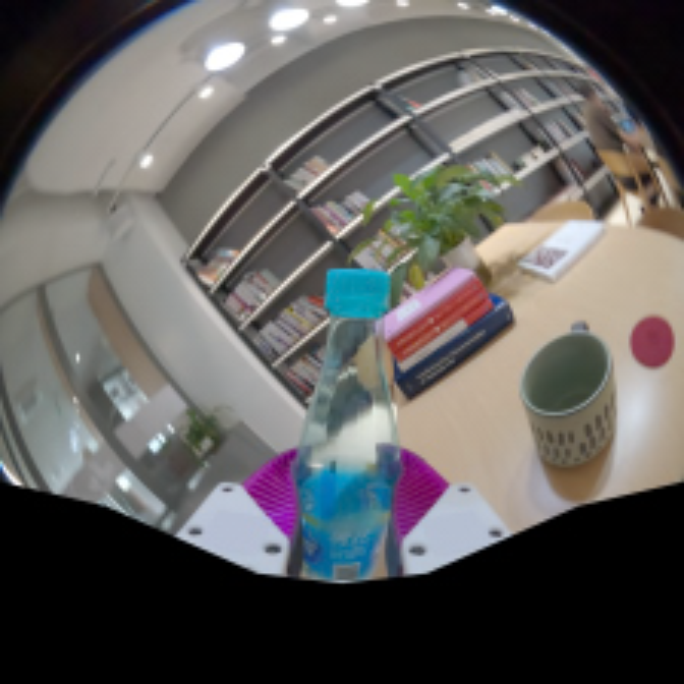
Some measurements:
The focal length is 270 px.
[request] How far off is point 493,407 from whoever took this picture? Tell me briefly.
[reply] 0.31 m, roughly.
[request] How far off is point 401,132 from whoever took this picture? Tell me briefly.
[reply] 1.60 m, roughly.
[request] How far off is point 233,334 from whoever took this picture? Tell me briefly.
[reply] 2.08 m, roughly.
[request] How far off is point 148,468 from whoever took this picture? Tell me briefly.
[reply] 1.53 m, roughly.
